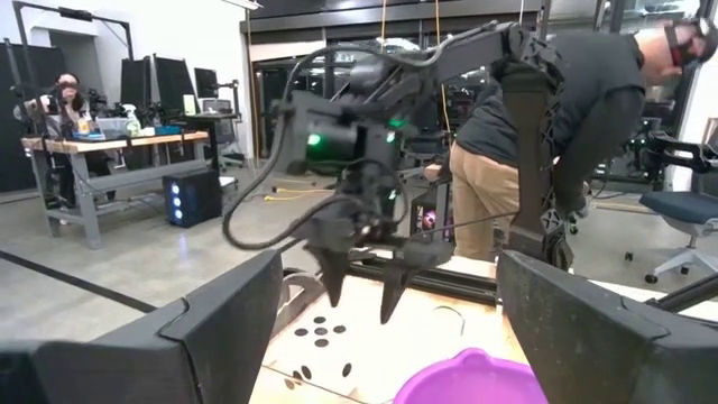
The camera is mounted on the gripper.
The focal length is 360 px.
sensor-to-point (229,38) distance	508 centimetres
nearer to lens (point (218,51) / point (422,28))	Point (422,28)
point (83,204) camera depth	280 centimetres
point (200,162) compared to point (237,21), nearer	Point (200,162)
viewer distance to point (536,60)	46 centimetres
direct distance point (237,21)–point (83,204)	350 centimetres
